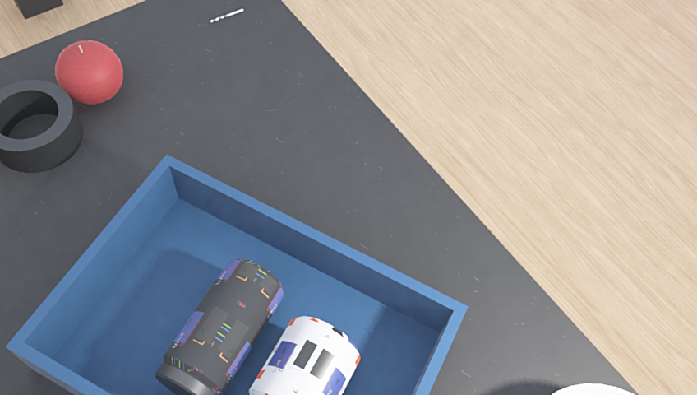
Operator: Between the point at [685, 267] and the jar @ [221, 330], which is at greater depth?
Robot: It's the point at [685, 267].
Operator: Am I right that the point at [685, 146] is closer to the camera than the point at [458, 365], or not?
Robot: No.
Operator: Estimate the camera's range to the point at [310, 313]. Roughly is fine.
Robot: 74cm or so.
